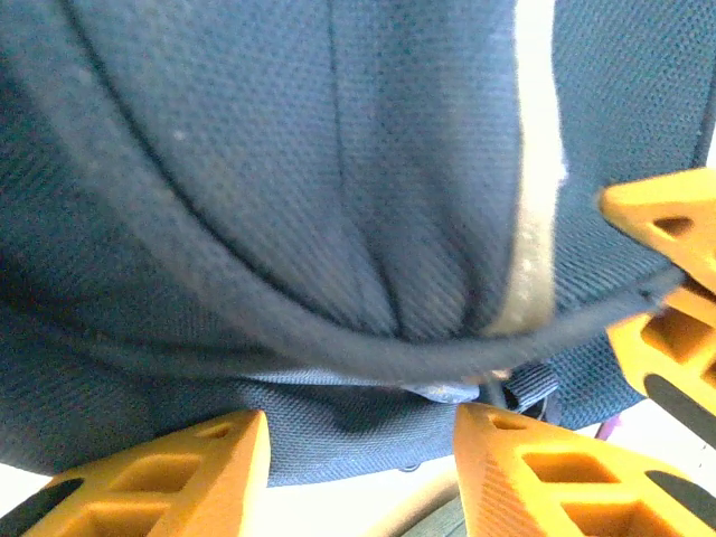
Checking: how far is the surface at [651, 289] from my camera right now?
about 3.3 in

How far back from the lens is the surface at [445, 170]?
about 2.6 in

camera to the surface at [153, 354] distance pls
about 2.9 in

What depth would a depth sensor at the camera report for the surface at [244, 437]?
about 3.1 in

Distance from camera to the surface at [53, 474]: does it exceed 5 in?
no

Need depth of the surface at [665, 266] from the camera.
about 3.5 in

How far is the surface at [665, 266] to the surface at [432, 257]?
about 2.2 in

